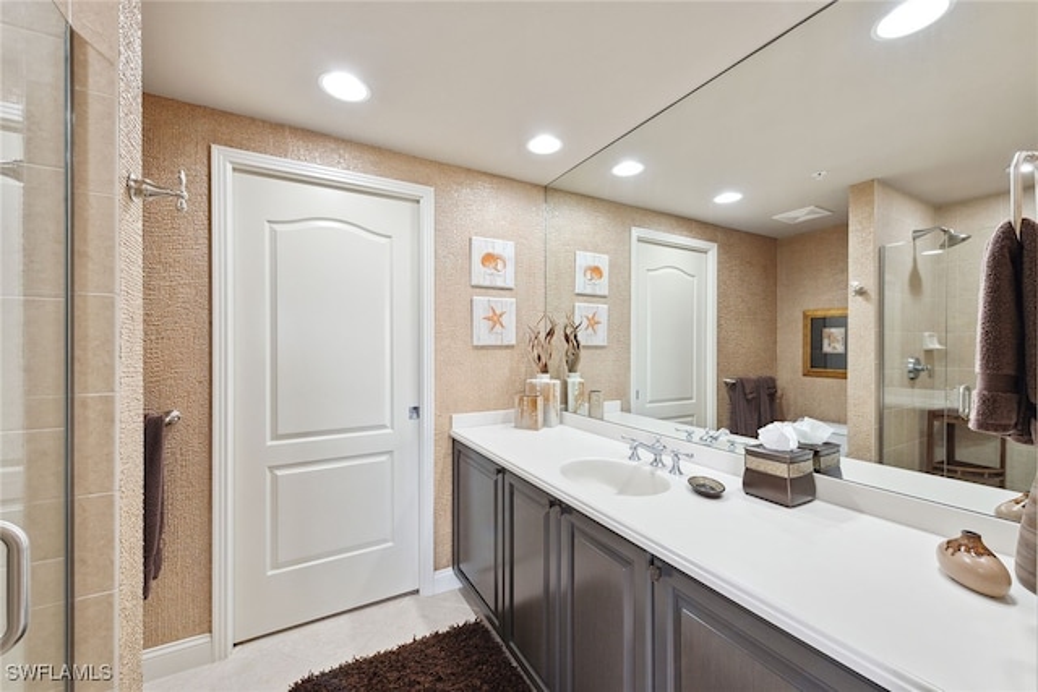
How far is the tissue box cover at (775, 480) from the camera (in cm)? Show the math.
Edge pixels: (742, 476), (814, 477)
True size ≈ 21.0 cm
Size in pixels = √((814 - 742)² + (477 - 476)²) = 72 px
Focal length ≈ 410 px
Distance = focal length × true size / size in pixels = 410 × 21.0 / 72 = 119.6 cm
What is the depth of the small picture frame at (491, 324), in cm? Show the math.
Edge pixels: (494, 297), (494, 347)
True size ≈ 28.1 cm
Size in pixels = 347 - 297 = 50 px
Distance = focal length × true size / size in pixels = 410 × 28.1 / 50 = 230.4 cm
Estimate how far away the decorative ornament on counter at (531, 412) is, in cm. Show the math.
Edge pixels: (529, 393), (529, 430)
True size ≈ 19.6 cm
Size in pixels = 430 - 393 = 37 px
Distance = focal length × true size / size in pixels = 410 × 19.6 / 37 = 217.2 cm
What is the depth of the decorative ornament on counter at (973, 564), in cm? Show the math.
Edge pixels: (948, 538), (999, 599)
True size ≈ 15.4 cm
Size in pixels = √((999 - 948)² + (599 - 538)²) = 80 px
Distance = focal length × true size / size in pixels = 410 × 15.4 / 80 = 78.9 cm
